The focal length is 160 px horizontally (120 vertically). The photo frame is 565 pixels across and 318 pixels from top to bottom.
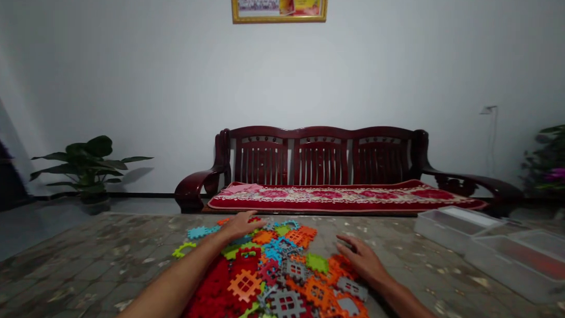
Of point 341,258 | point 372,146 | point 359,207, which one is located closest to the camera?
point 341,258

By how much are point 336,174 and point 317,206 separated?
24.15 inches

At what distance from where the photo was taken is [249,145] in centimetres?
139.1

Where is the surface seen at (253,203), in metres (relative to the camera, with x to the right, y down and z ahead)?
(-0.170, 0.341, 0.922)

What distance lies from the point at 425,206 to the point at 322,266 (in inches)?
37.44

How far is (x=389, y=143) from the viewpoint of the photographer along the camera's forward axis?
4.767ft

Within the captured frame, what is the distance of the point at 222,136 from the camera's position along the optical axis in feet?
4.349

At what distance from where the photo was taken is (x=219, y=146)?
4.456ft

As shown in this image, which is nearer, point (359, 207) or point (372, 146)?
point (359, 207)

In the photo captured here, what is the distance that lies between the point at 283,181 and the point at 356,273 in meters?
1.043

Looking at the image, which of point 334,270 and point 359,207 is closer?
point 334,270

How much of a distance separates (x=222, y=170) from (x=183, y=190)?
0.482 meters

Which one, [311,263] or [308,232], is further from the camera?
[308,232]

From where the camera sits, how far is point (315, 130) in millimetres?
1407

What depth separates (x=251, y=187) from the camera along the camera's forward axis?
1267 millimetres

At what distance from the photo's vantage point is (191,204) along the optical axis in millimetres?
842

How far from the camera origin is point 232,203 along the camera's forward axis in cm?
92.2

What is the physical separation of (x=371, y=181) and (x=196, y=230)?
141.8 centimetres

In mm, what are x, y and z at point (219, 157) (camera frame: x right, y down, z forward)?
(-534, -15, 1360)

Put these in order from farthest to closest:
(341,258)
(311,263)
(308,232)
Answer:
(308,232), (341,258), (311,263)

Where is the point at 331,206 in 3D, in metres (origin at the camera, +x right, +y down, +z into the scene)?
(0.269, 0.347, 0.913)

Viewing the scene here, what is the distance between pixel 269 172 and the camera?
1.364m

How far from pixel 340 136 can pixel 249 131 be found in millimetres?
774
